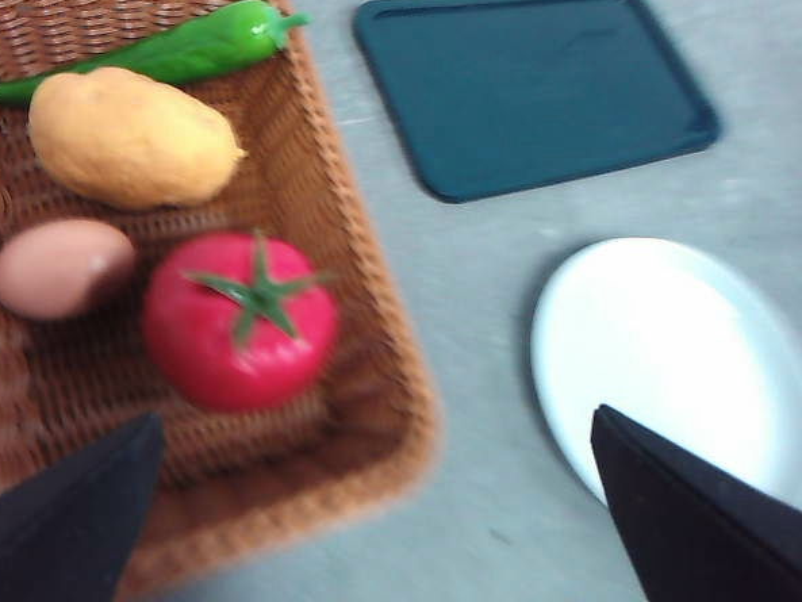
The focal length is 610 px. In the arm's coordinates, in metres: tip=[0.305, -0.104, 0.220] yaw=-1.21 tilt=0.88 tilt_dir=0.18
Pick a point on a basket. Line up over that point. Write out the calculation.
Basket: at (253, 480)
Going straight down, the gripper lands at: (311, 519)
Error right in the image ≈ -0.023 m
Error up in the image ≈ 0.019 m
Image right, in the arm's axes = (cos(yaw), sin(yaw)) = (cos(-1.21), sin(-1.21)) = (0.353, -0.936)
Image up, in the arm's axes = (-sin(yaw), cos(yaw)) = (0.936, 0.353)
Move = error right × image right + error up × image up = -0.023 × (0.353, -0.936) + 0.019 × (0.936, 0.353) = (0.010, 0.028) m
Target = tip + move = (0.305, -0.104) + (0.010, 0.028) = (0.315, -0.076) m
Distance to move = √(0.010² + 0.028²) = 0.030 m
Lined up before the move (within 0.02 m)? 0.030 ≥ 0.02, so no
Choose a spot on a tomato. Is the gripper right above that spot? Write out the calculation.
Tomato: at (238, 318)
Going straight down, the gripper lands at: (311, 519)
Error right in the image ≈ -0.035 m
Error up in the image ≈ 0.071 m
Image right, in the arm's axes = (cos(yaw), sin(yaw)) = (cos(-1.21), sin(-1.21)) = (0.353, -0.936)
Image up, in the arm's axes = (-sin(yaw), cos(yaw)) = (0.936, 0.353)
Move = error right × image right + error up × image up = -0.035 × (0.353, -0.936) + 0.071 × (0.936, 0.353) = (0.054, 0.058) m
Target = tip + move = (0.305, -0.104) + (0.054, 0.058) = (0.359, -0.046) m
Distance to move = √(0.054² + 0.058²) = 0.079 m
Lined up (within 0.02 m)? 0.079 ≥ 0.02, so no
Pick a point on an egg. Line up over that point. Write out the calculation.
Egg: at (58, 269)
Going straight down, the gripper lands at: (311, 519)
Error right in the image ≈ -0.113 m
Error up in the image ≈ 0.099 m
Image right, in the arm's axes = (cos(yaw), sin(yaw)) = (cos(-1.21), sin(-1.21)) = (0.353, -0.936)
Image up, in the arm's axes = (-sin(yaw), cos(yaw)) = (0.936, 0.353)
Move = error right × image right + error up × image up = -0.113 × (0.353, -0.936) + 0.099 × (0.936, 0.353) = (0.053, 0.141) m
Target = tip + move = (0.305, -0.104) + (0.053, 0.141) = (0.358, 0.037) m
Distance to move = √(0.053² + 0.141²) = 0.151 m
Lined up before the move (within 0.02 m)? 0.151 ≥ 0.02, so no
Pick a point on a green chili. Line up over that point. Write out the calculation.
Green chili: at (217, 43)
Going straight down, the gripper lands at: (311, 519)
Error right in the image ≈ -0.061 m
Error up in the image ≈ 0.226 m
Image right, in the arm's axes = (cos(yaw), sin(yaw)) = (cos(-1.21), sin(-1.21)) = (0.353, -0.936)
Image up, in the arm's axes = (-sin(yaw), cos(yaw)) = (0.936, 0.353)
Move = error right × image right + error up × image up = -0.061 × (0.353, -0.936) + 0.226 × (0.936, 0.353) = (0.190, 0.137) m
Target = tip + move = (0.305, -0.104) + (0.190, 0.137) = (0.495, 0.033) m
Distance to move = √(0.190² + 0.137²) = 0.234 m
Lined up before the move (within 0.02 m)? 0.234 ≥ 0.02, so no
